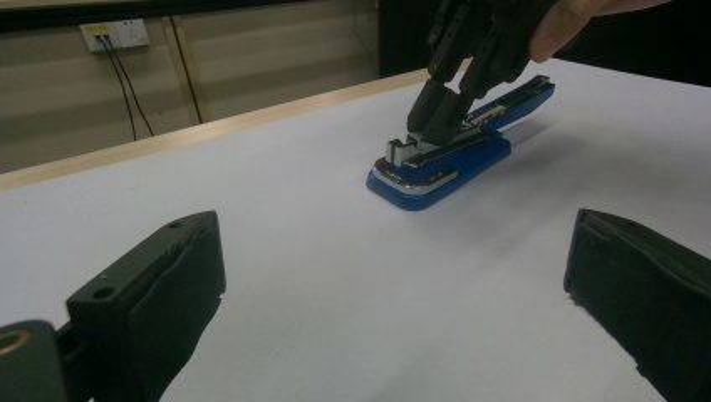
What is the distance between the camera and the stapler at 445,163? The camera is 27.9 centimetres from the stapler at 445,163.
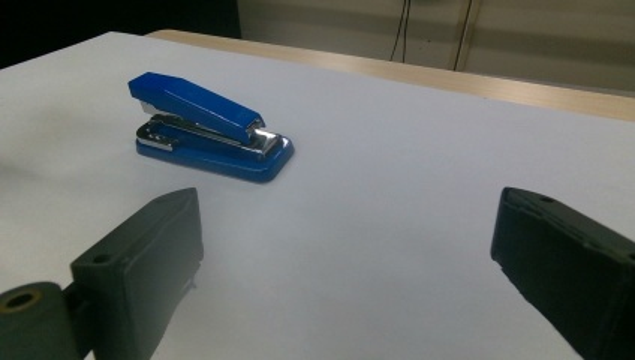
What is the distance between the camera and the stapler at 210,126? The camera is 24.1 centimetres from the stapler at 210,126.
